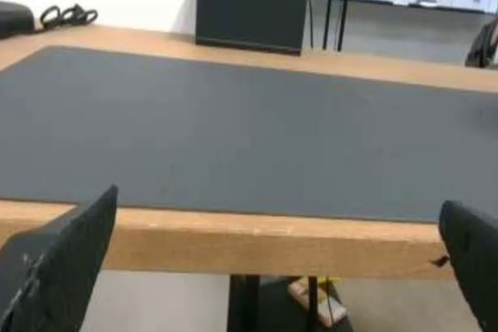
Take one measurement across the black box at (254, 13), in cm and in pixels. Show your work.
Actual span ≈ 19.5 cm
Edges: (197, 7), (305, 19)
Span in pixels = √((305 - 197)² + (19 - 7)²) = 109 px
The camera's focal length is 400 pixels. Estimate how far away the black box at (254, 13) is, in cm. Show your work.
Depth = focal length × actual span / span in pixels = 400 × 19.5 / 109 = 71.6 cm
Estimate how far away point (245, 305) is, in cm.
125.9
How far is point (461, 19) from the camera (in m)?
3.081
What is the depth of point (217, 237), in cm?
24.4
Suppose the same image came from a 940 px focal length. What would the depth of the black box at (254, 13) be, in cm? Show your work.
Depth = focal length × actual span / span in pixels = 940 × 19.5 / 109 = 168.2 cm
